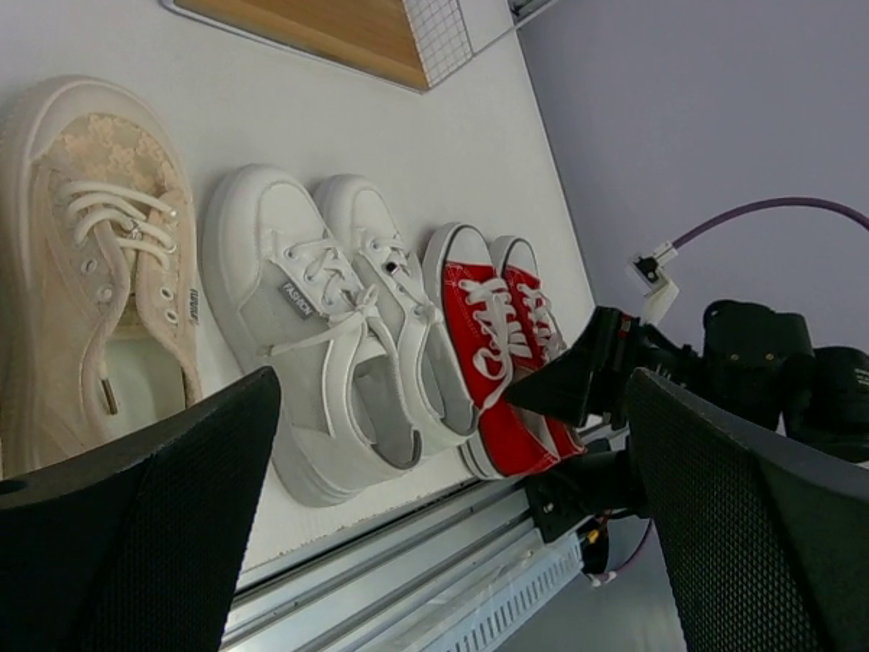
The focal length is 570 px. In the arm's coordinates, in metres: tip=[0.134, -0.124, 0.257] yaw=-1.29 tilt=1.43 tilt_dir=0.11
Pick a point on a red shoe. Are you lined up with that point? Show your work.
Red shoe: pixel (512, 443)
Spot straight below the gripper: (94, 486)
Error right in the image ≈ 0.311 m
Error up in the image ≈ 0.073 m
Image right, in the arm's axes = (cos(yaw), sin(yaw)) = (cos(-1.29), sin(-1.29)) = (0.277, -0.961)
Image up, in the arm's axes = (-sin(yaw), cos(yaw)) = (0.961, 0.277)
Move = error right * image right + error up * image up = 0.311 * (0.277, -0.961) + 0.073 * (0.961, 0.277) = (0.156, -0.279) m
Target = tip + move = (0.134, -0.124) + (0.156, -0.279) = (0.290, -0.403) m
Distance to move = sqrt(0.156^2 + (-0.279)^2) = 0.320 m
Lined up (within 0.02 m)? 0.320 >= 0.02, so no
